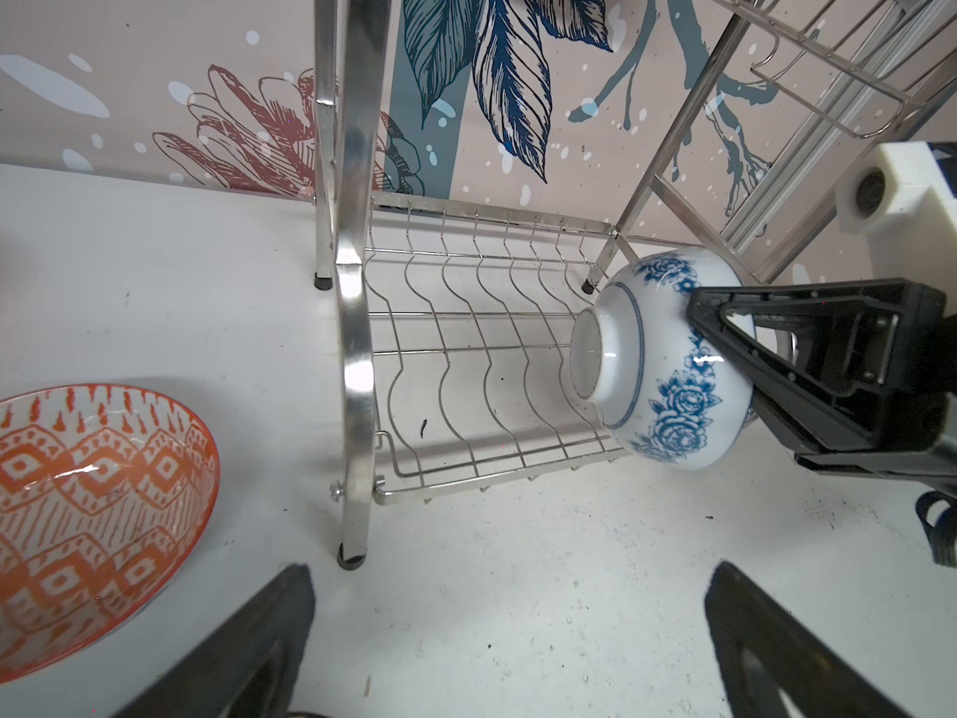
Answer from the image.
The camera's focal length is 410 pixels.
<question>Suppose two grippers wait at opposite side edges of the image. Which one, left or right, has the longer reach to the red-white patterned bowl at pixel column 59, row 491?</question>
<answer>right</answer>
<question>If the red-white patterned bowl at pixel column 59, row 491 gets towed away from the middle of the image, which side goes last, left or right?</question>
<answer>right</answer>
<question>For a person standing where the camera is and facing the same way, which hand, left or right, is nearer to the blue-floral bowl at pixel column 662, row 373?</question>
<answer>right</answer>
